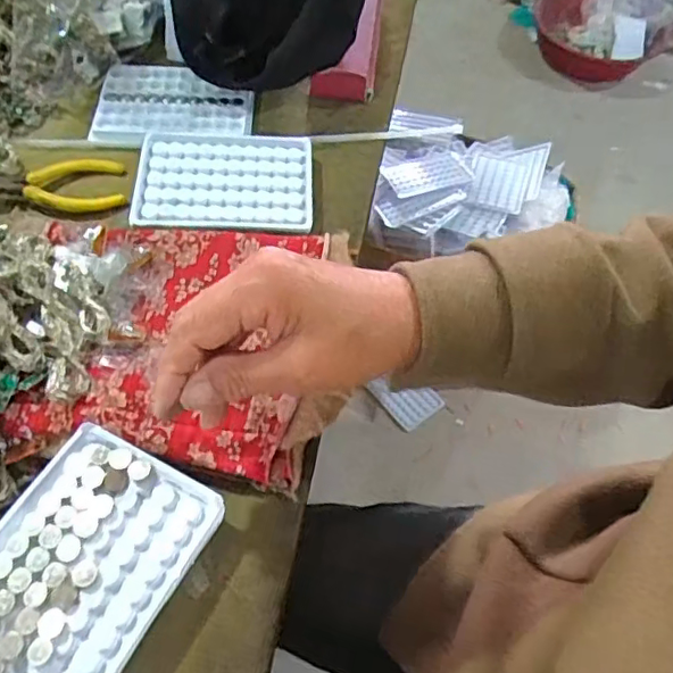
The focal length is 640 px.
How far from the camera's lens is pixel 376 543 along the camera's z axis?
548 mm

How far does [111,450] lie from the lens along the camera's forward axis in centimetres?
34.5

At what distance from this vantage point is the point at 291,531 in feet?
1.16

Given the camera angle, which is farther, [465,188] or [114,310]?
[465,188]

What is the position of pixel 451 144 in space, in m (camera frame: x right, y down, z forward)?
(0.193, -0.323, 1.070)

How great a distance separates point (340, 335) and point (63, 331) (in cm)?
18.7

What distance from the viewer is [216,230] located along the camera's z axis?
17.38 inches

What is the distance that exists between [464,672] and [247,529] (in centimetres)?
14.8

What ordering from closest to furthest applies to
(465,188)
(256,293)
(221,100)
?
(256,293) < (221,100) < (465,188)

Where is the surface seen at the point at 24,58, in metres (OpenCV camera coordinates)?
(-0.250, -0.222, 0.498)

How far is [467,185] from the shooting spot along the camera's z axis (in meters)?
0.99

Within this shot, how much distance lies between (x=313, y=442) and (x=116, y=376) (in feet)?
0.40

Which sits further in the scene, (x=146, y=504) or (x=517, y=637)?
(x=517, y=637)

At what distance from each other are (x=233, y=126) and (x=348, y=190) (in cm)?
10.6

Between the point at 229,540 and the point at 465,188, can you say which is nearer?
the point at 229,540

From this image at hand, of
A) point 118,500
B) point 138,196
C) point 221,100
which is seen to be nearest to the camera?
point 118,500

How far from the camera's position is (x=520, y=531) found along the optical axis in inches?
16.83

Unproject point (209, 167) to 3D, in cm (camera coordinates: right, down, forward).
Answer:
(-9.6, -12.8, 47.6)

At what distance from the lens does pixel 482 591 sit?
0.40 meters

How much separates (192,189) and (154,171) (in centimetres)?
3.4

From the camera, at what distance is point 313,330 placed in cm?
27.8

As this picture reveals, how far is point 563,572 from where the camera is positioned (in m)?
0.40

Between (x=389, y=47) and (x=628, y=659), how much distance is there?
1.717ft
